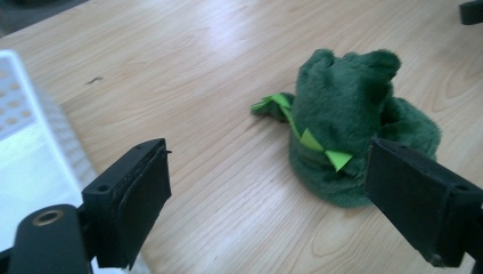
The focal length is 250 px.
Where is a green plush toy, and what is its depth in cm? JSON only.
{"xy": [344, 110], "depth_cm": 15.6}
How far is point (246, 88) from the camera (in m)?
0.28
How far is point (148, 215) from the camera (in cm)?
8.2
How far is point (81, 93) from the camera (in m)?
0.29
